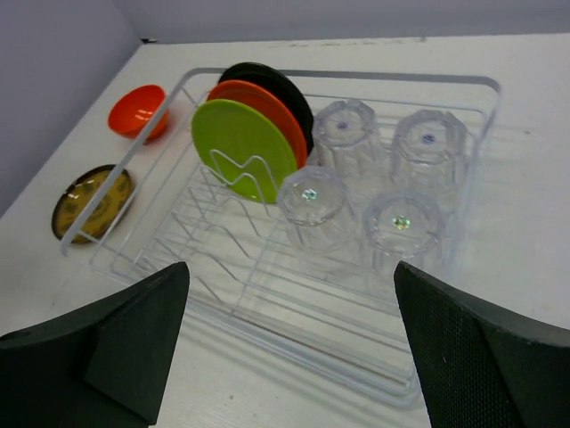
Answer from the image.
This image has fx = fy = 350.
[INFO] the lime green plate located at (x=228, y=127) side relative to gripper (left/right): left
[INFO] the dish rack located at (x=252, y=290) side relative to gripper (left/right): left
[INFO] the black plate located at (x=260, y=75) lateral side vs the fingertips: left
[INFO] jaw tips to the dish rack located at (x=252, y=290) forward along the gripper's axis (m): 0.123
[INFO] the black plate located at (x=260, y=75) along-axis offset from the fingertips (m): 0.301
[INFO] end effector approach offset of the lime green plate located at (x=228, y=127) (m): 0.257
